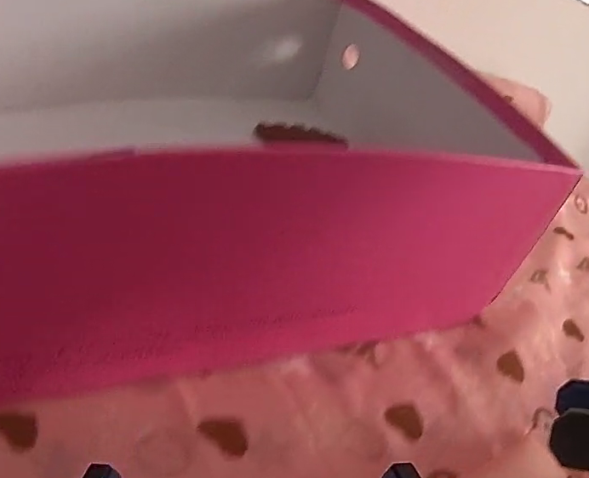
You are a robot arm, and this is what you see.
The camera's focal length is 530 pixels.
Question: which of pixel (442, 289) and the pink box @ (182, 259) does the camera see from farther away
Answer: pixel (442, 289)

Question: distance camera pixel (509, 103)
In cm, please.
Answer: 25.2 cm

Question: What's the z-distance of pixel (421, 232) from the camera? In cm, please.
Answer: 19.7 cm

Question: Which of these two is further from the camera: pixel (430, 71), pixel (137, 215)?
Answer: pixel (430, 71)

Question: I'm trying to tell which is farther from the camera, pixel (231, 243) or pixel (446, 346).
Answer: pixel (446, 346)

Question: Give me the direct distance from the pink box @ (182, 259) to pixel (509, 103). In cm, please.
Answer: 19.1 cm

